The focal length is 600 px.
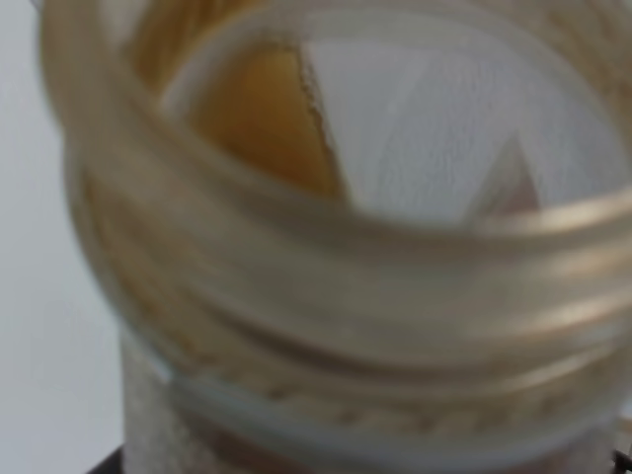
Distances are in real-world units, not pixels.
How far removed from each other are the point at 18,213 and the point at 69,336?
0.068m

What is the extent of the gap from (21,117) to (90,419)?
0.510ft

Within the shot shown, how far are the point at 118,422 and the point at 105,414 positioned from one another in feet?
0.052

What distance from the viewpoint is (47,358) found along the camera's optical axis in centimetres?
26.3

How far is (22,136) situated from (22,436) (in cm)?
12.8

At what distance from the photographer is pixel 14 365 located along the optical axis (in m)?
0.246

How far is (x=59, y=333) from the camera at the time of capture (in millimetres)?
266

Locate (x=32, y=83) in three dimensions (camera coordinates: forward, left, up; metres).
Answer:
(0.223, 0.105, 0.056)

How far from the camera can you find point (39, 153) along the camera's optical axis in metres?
0.233

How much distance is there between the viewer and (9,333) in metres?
0.239

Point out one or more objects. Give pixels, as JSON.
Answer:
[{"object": "drink bottle", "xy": [326, 295]}]

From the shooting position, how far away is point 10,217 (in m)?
0.227

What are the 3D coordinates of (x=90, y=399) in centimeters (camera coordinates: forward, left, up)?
(29.6, 11.1, -7.9)

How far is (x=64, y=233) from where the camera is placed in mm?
255

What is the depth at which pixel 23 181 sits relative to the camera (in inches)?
9.00
